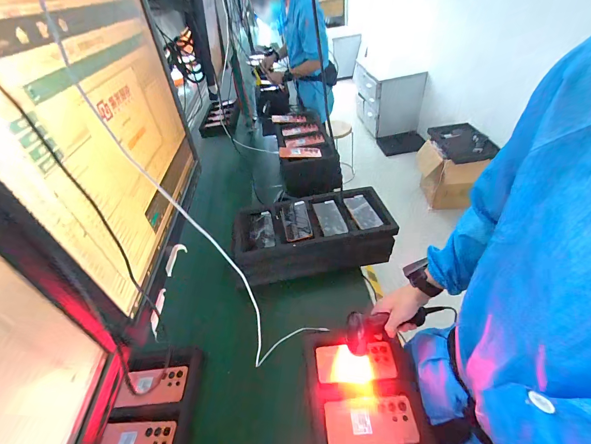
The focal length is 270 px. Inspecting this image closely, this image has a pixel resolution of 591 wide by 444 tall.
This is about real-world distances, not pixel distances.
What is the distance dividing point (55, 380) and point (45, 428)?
31mm

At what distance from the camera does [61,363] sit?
0.682 ft

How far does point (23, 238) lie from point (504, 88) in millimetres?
1749

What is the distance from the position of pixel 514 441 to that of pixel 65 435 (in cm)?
43.1

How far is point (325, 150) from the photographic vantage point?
1141 mm

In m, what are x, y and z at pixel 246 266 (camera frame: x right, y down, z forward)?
(-0.155, 0.142, 0.867)

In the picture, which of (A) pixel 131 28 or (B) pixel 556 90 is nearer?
(B) pixel 556 90

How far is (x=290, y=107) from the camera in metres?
2.078

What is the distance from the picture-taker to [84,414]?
0.745ft

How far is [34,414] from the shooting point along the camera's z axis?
186mm

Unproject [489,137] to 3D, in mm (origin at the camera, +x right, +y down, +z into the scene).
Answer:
(1120, -487, 1574)

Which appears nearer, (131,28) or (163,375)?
(131,28)

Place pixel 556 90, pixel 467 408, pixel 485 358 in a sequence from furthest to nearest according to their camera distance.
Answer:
pixel 467 408, pixel 485 358, pixel 556 90

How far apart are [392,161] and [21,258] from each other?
283.8cm

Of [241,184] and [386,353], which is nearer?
[386,353]

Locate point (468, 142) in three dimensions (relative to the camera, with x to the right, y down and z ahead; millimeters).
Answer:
(1040, -479, 1640)

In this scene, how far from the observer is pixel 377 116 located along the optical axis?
264.2cm

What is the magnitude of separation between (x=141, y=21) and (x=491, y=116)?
168.2 centimetres

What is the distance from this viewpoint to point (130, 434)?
0.600m

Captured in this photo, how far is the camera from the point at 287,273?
90.1cm

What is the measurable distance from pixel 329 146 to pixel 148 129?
34.41 inches

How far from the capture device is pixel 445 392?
0.458 meters

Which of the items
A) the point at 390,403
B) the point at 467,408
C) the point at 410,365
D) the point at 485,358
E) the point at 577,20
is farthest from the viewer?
the point at 577,20
